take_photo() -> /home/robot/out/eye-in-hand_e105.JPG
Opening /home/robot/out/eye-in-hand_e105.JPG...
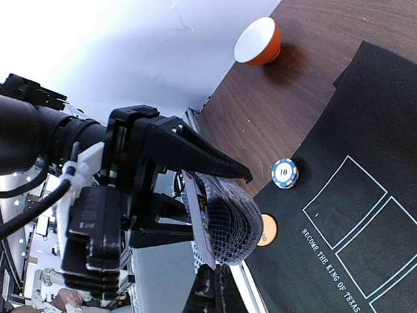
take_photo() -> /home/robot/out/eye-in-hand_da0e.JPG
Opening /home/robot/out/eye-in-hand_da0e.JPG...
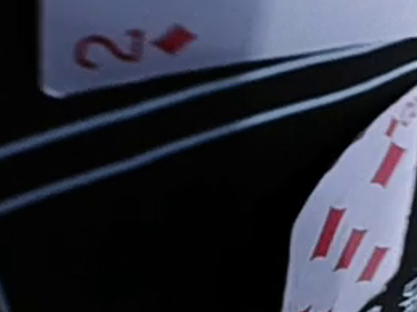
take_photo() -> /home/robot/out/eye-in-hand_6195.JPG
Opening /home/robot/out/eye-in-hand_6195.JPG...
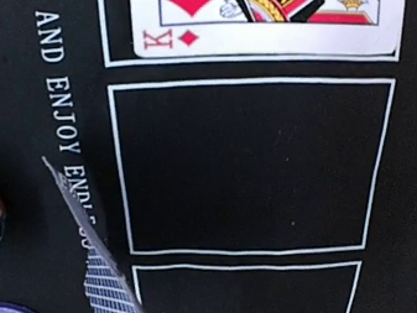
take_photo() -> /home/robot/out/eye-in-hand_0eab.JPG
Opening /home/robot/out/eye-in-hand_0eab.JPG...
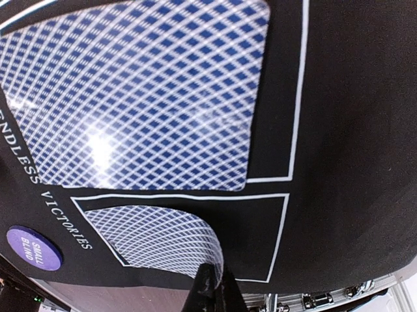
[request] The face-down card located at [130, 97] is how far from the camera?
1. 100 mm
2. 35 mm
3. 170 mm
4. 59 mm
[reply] 4
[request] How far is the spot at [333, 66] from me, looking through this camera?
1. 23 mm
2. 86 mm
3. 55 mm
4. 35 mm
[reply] 3
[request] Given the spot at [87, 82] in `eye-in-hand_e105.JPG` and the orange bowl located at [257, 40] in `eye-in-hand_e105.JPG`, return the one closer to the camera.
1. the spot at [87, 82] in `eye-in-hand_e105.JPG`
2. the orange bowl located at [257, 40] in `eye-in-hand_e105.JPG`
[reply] 2
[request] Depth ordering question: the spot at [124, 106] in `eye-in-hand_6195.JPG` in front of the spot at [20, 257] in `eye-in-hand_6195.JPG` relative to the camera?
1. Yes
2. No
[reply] 1
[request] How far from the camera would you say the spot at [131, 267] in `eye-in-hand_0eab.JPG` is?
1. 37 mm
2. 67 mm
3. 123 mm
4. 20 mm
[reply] 3
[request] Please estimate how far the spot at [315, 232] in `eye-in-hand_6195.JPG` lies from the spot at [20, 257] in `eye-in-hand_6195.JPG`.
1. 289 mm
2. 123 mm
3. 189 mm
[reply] 2
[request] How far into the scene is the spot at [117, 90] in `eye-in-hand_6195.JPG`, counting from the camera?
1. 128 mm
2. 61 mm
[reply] 1
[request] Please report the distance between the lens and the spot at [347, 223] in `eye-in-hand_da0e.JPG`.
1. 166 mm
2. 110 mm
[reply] 2
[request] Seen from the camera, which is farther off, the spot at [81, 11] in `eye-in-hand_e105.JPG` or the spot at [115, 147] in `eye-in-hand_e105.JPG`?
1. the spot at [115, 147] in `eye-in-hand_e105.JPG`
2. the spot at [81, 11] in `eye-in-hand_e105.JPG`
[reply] 2
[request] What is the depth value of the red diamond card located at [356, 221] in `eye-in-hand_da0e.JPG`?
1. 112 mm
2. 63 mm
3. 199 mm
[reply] 1
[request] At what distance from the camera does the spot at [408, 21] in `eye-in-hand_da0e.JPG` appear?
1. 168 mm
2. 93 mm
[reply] 2
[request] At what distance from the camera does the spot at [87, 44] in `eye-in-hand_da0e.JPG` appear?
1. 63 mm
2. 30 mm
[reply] 1
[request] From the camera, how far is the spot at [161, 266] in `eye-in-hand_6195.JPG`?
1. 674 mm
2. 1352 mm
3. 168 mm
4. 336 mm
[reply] 3
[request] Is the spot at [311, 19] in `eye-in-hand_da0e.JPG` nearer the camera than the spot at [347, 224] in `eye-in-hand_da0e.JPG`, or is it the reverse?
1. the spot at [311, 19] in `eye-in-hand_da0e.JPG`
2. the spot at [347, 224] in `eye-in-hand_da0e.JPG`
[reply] 1
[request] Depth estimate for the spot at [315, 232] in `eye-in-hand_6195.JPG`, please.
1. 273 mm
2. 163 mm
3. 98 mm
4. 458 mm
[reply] 2
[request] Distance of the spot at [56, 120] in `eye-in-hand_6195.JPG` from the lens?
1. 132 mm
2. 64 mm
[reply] 1
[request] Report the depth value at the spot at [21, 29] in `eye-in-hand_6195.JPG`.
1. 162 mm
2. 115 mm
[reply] 2
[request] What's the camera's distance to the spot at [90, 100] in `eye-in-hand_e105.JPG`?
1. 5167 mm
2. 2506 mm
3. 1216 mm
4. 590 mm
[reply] 4
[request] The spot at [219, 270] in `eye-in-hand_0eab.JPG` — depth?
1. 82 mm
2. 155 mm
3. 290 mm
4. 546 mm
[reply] 1
